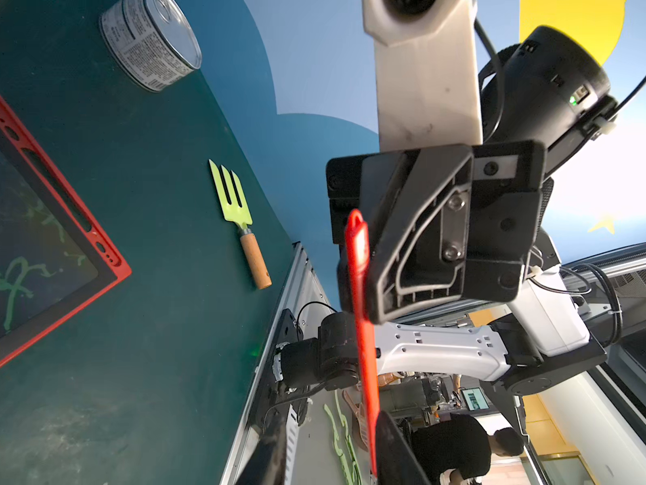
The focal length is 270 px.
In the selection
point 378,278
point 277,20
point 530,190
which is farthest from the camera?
point 277,20

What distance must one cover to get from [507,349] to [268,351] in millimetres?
336

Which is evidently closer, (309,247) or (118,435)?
(118,435)

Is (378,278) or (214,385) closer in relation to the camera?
(378,278)

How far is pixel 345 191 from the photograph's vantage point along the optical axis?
5.71 inches

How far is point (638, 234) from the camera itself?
57.0 cm

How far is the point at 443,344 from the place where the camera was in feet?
1.17

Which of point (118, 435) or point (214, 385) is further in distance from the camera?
point (214, 385)

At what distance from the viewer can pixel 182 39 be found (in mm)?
314

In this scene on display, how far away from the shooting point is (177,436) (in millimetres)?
227

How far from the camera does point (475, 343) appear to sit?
363 millimetres

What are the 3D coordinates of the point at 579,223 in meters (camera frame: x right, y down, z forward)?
(0.549, -0.037, 0.564)

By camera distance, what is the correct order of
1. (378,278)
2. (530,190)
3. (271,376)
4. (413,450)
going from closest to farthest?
1. (378,278)
2. (530,190)
3. (271,376)
4. (413,450)

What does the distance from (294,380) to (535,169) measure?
13.81 inches

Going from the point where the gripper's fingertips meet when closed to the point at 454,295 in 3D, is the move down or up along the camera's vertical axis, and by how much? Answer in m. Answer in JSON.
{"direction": "up", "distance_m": 0.034}

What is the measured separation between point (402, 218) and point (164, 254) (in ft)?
0.87

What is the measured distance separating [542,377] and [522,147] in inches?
14.38

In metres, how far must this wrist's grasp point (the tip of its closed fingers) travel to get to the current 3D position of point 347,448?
0.59

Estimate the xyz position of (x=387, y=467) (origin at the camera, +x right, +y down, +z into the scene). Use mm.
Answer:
(17, 54, 65)

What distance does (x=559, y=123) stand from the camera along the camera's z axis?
0.16 meters

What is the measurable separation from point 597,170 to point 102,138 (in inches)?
30.17

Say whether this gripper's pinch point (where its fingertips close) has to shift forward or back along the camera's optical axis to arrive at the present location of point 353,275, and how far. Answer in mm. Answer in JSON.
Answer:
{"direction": "back", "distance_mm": 17}

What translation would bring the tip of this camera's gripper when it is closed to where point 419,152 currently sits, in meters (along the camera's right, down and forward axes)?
(0.038, -0.092, 0.025)

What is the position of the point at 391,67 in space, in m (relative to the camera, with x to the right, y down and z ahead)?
(0.029, -0.068, 0.119)

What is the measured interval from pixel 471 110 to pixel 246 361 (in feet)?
1.11

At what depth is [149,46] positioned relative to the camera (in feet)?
0.93

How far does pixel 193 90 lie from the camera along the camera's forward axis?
42.0 centimetres
